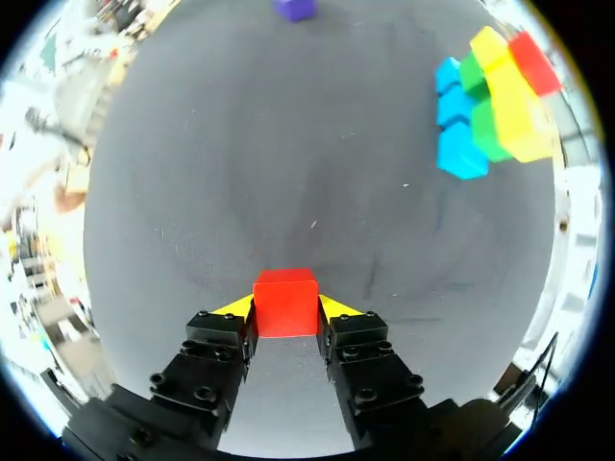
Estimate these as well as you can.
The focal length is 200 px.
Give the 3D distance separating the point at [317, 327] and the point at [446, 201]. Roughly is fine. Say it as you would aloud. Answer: One hundred twenty-six millimetres
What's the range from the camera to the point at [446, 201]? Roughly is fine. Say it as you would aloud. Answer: One hundred twenty millimetres
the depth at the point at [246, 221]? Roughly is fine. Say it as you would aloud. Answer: One hundred thirty-six millimetres
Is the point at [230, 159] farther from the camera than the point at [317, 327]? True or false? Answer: True
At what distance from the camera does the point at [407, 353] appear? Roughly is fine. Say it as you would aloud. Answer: One hundred twenty-eight millimetres
